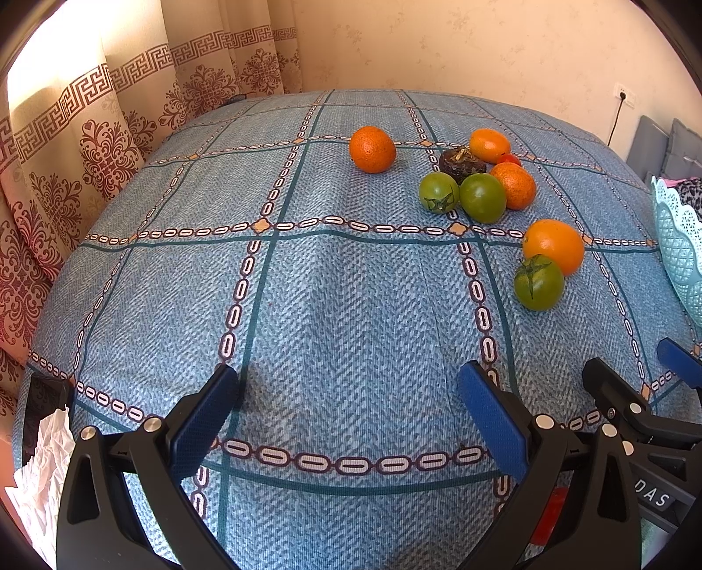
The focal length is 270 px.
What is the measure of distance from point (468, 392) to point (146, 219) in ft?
0.88

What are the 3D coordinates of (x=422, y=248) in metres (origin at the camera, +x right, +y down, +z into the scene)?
(0.044, -0.024, 0.154)

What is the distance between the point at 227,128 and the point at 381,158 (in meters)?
0.24

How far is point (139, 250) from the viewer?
0.16 m

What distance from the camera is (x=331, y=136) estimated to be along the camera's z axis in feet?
0.79

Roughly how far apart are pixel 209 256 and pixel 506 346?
177mm

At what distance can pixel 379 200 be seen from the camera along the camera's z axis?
0.18m

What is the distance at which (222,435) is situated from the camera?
0.309ft

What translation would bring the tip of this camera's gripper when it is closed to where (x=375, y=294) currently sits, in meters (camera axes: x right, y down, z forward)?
(0.014, -0.032, 0.006)

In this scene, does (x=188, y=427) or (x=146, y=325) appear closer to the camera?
(x=188, y=427)

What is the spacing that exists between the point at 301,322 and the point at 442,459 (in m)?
0.09

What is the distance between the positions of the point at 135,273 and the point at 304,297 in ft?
0.44

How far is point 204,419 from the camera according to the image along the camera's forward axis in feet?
0.25

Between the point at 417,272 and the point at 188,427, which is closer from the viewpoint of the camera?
the point at 188,427

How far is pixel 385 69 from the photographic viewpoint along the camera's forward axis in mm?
784

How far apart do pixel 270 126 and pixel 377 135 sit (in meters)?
0.17

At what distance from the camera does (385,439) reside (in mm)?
96

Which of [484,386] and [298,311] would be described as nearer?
[484,386]

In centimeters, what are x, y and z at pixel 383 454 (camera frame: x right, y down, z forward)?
(1.4, 6.5, 9.2)

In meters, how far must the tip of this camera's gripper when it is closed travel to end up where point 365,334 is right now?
0.02

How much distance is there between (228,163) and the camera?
22.5 cm

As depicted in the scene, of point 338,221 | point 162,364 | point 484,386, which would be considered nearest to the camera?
point 484,386

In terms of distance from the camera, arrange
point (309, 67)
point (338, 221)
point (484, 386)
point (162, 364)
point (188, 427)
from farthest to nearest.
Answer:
point (309, 67)
point (338, 221)
point (162, 364)
point (484, 386)
point (188, 427)

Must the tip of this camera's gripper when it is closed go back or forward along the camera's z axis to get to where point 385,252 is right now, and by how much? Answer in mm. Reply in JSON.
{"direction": "forward", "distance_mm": 22}

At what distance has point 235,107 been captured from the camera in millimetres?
367

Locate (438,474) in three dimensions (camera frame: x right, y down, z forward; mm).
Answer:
(36, 74, 85)

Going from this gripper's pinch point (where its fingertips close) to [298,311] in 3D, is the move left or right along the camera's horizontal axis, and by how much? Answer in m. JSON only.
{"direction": "left", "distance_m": 0.024}
